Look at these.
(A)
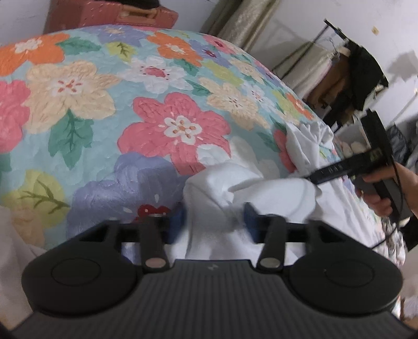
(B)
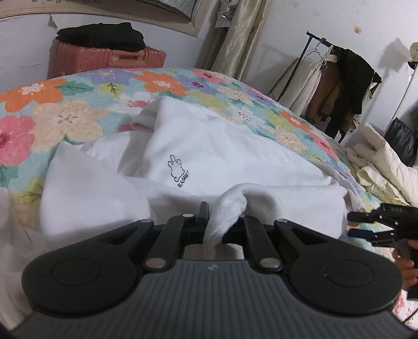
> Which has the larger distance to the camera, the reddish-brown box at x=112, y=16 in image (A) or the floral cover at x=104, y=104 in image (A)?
reddish-brown box
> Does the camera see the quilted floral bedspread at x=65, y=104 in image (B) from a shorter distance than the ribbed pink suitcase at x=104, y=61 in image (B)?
Yes
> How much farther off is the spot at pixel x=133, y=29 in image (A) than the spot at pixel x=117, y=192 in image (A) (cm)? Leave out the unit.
20.9
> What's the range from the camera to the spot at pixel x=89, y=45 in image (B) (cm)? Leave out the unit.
40.6
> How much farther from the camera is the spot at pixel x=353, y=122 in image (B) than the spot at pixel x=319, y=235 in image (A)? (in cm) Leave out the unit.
93.9
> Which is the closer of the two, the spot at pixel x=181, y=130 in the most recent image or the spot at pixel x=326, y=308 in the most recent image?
spot at pixel x=326, y=308 in the most recent image
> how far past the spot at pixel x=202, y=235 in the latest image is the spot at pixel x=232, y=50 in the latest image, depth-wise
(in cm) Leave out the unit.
106.3
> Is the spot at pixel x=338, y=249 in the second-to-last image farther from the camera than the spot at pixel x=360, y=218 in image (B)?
No
